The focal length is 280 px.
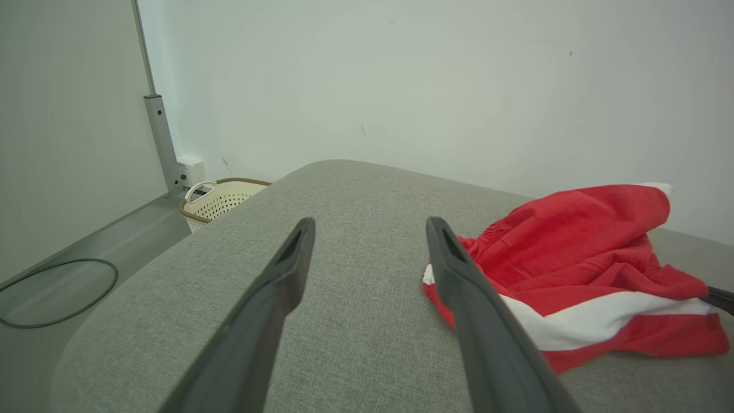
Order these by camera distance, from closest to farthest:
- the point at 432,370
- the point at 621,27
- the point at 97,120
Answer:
the point at 432,370 < the point at 621,27 < the point at 97,120

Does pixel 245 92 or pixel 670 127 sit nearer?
pixel 670 127

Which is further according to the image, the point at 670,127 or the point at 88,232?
the point at 88,232

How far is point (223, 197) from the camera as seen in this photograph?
825 millimetres

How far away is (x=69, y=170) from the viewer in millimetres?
584

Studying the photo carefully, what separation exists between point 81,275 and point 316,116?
0.700 metres

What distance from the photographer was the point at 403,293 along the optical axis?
24.1 cm

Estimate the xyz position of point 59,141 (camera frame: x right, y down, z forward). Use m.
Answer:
(-0.636, -0.118, 0.557)

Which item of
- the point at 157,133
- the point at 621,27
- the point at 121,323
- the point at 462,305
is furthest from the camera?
the point at 157,133

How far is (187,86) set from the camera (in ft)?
2.549

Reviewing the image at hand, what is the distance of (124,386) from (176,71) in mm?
842

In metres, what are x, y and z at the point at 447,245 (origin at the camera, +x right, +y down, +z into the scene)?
(0.027, 0.015, 0.090)

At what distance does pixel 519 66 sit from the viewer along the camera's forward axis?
518 mm

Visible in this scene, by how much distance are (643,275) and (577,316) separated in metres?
0.102

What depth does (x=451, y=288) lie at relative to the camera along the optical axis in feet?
0.266

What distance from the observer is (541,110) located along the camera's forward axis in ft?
1.750

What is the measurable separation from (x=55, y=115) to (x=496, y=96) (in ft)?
2.934

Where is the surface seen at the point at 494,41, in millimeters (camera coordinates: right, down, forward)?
(248, -296, 516)

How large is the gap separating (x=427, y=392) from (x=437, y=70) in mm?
559

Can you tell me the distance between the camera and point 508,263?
249 millimetres

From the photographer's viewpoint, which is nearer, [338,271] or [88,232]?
[338,271]

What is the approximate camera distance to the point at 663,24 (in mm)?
425

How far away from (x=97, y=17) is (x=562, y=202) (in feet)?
2.978
